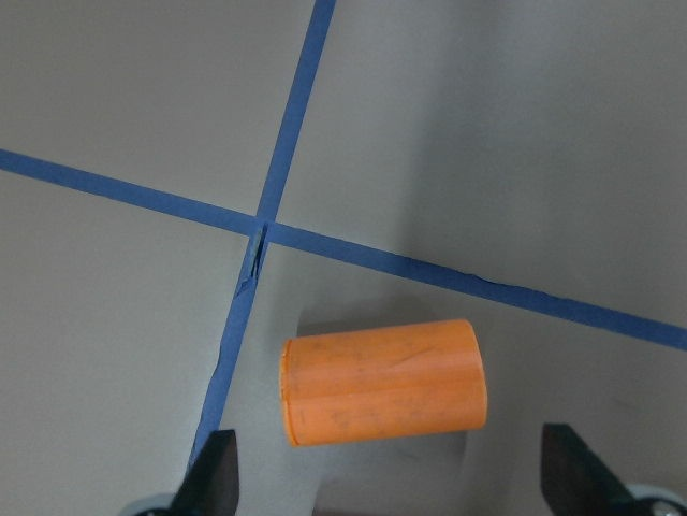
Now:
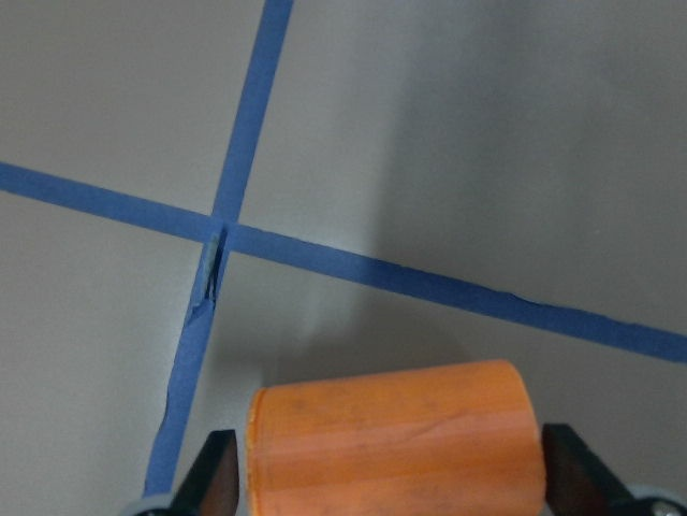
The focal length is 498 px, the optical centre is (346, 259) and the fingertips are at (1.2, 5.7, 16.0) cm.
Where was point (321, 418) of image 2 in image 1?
[332, 353]
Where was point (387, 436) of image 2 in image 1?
[377, 364]
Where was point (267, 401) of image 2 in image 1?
[295, 344]
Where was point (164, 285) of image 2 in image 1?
[220, 266]
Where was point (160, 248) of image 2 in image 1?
[218, 239]
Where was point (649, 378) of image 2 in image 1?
[577, 338]
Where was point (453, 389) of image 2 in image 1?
[424, 335]
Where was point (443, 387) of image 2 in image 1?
[418, 334]
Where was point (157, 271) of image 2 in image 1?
[215, 256]
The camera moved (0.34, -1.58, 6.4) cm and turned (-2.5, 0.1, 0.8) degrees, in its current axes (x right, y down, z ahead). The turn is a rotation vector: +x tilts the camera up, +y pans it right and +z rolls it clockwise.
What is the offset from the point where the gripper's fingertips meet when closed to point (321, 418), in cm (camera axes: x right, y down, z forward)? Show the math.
Same point in image 1: (332, 353)
Lens distortion: small
Corrected for the turn = (332, 353) rotated by (2.5, -0.1, -0.8) degrees = (332, 331)
Disparity in y = 331 - 418 = -87 px
Pixels from centre = 331 - 259 = 72 px
Depth = (focal length · move down - pixels from centre · move ahead) / disparity = (498 · (-1.58) - 72 · 6.4) / (-87) = (-786.84 - 460.8) / (-87) = -1247.64 / (-87) = 14.3 cm
Right of the camera = (x - centre x) · depth / focal length = (321 - 346) · 14.3 / 498 = -0.7 cm
Down from the camera = (y - centre y) · depth / focal length = (418 - 259) · 14.3 / 498 = 4.6 cm
Offset = (right, down, depth) - fingertips = (-0.7, 4.6, 14.3) - (1.2, 5.7, 16.0) = (-1.9, -1.1, -1.7) cm
Between the fingers? maybe
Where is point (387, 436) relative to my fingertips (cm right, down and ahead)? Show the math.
Same point in image 1: (377, 364)
Lens distortion: small
Corrected for the turn = (377, 364) rotated by (2.5, -0.1, -0.8) degrees = (377, 341)
Disparity in y = 341 - 436 = -95 px
Pixels from centre = 341 - 259 = 82 px
Depth = (focal length · move down - pixels from centre · move ahead) / disparity = (498 · (-1.58) - 82 · 6.4) / (-95) = (-786.84 - 524.8) / (-95) = -1311.64 / (-95) = 13.8 cm
Right of the camera = (x - centre x) · depth / focal length = (387 - 346) · 13.8 / 498 = 1.1 cm
Down from the camera = (y - centre y) · depth / focal length = (436 - 259) · 13.8 / 498 = 4.9 cm
Offset = (right, down, depth) - fingertips = (1.1, 4.9, 13.8) - (1.2, 5.7, 16.0) = (-0.1, -0.8, -2.2) cm
Between the fingers? maybe
